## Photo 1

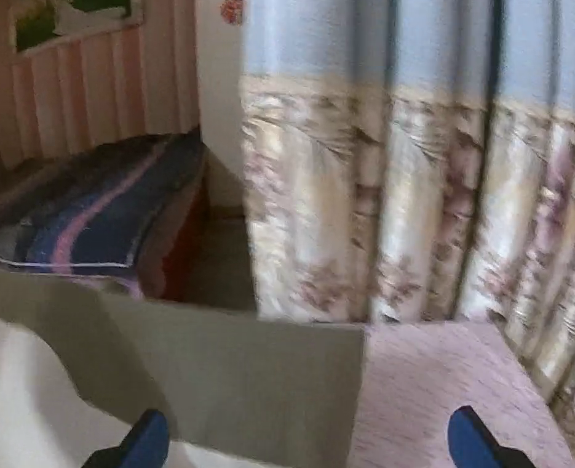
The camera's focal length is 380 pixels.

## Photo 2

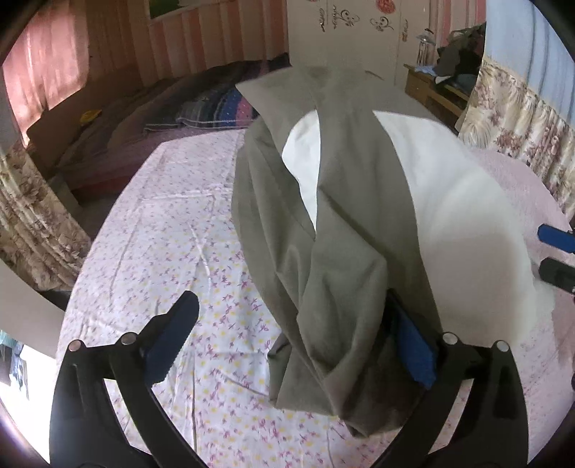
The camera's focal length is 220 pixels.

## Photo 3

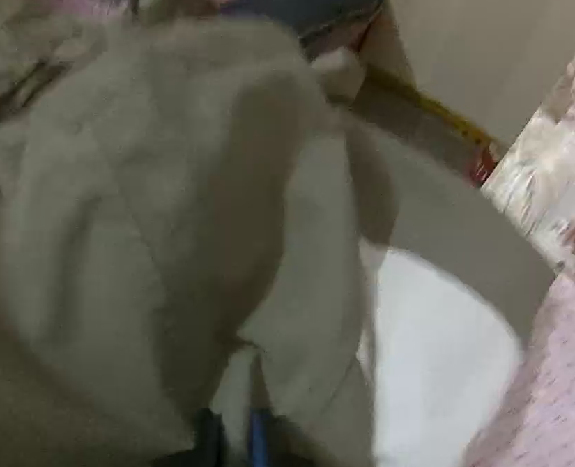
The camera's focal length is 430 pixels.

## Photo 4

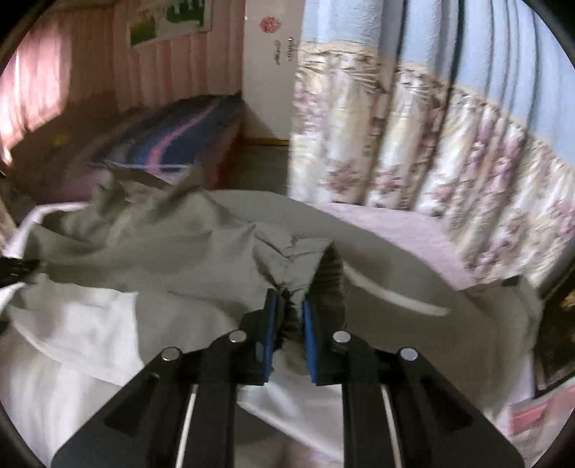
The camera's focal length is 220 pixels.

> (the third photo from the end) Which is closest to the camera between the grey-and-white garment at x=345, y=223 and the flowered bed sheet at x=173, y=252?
the grey-and-white garment
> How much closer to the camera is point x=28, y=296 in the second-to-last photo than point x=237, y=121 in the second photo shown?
91 centimetres
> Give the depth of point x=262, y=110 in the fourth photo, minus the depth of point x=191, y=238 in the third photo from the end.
185 centimetres
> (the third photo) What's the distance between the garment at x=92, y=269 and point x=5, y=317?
~4 centimetres
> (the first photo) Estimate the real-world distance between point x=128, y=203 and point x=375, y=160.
~130 centimetres
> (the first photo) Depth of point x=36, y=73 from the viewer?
~258 centimetres
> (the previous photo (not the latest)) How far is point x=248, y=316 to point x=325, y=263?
~3 centimetres
